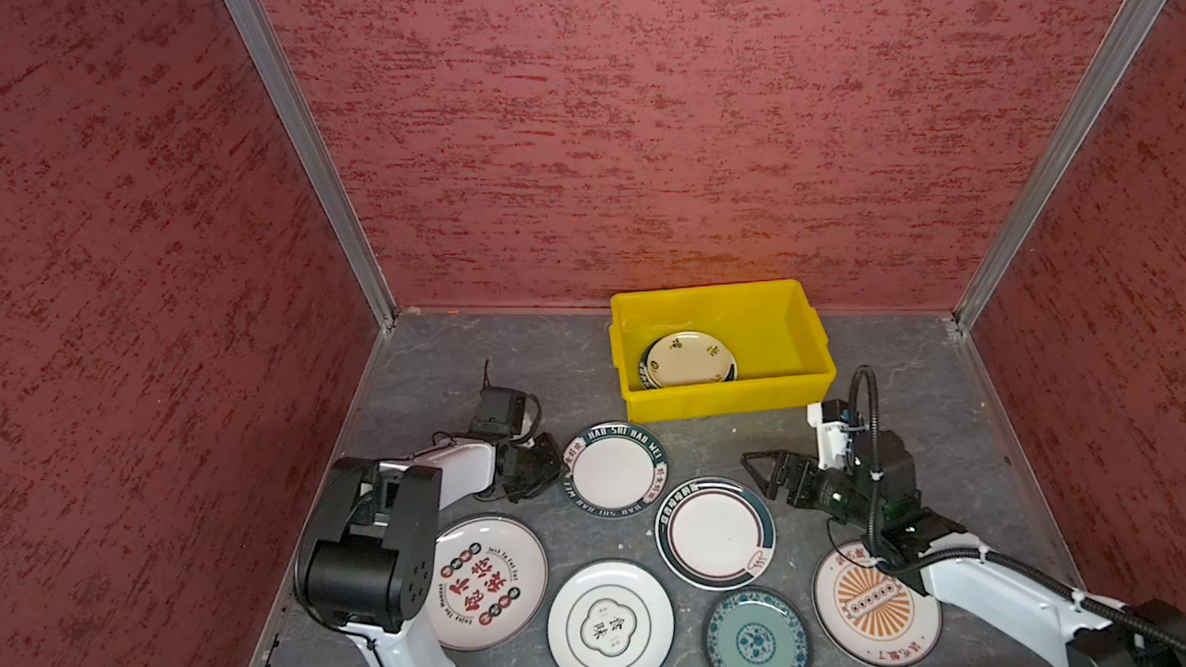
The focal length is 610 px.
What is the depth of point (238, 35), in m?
0.84
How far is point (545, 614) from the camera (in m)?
0.84
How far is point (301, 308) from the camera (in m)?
0.99
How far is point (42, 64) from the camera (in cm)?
56.3
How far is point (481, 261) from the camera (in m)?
1.19
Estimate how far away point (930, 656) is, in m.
0.81
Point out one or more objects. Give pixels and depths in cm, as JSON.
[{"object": "green red ring plate", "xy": [714, 534], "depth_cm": 93.4}, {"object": "white plate orange sunburst", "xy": [884, 620], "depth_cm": 85.4}, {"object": "black corrugated cable hose", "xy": [1084, 602], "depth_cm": 47.8}, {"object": "white plate flower outline", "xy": [611, 623], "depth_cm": 84.4}, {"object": "white plate red characters", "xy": [492, 572], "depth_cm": 89.0}, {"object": "teal patterned small plate", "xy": [758, 647], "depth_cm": 82.8}]
